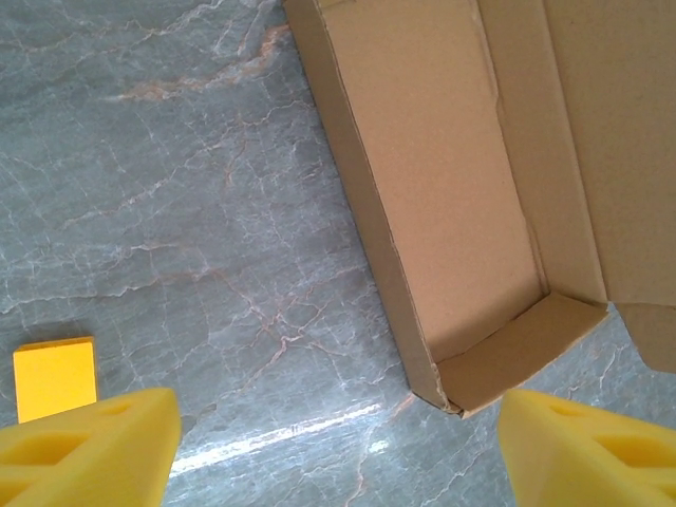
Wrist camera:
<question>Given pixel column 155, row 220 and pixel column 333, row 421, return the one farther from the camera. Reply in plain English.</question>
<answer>Of pixel column 155, row 220 and pixel column 333, row 421, the camera is farther from pixel column 333, row 421.</answer>
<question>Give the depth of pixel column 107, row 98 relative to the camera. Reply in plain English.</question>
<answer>The camera's distance to pixel column 107, row 98 comes out to 0.215 m.</answer>
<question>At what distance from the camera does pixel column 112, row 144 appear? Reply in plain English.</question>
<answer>From the lens, pixel column 112, row 144 is about 0.217 m away.</answer>
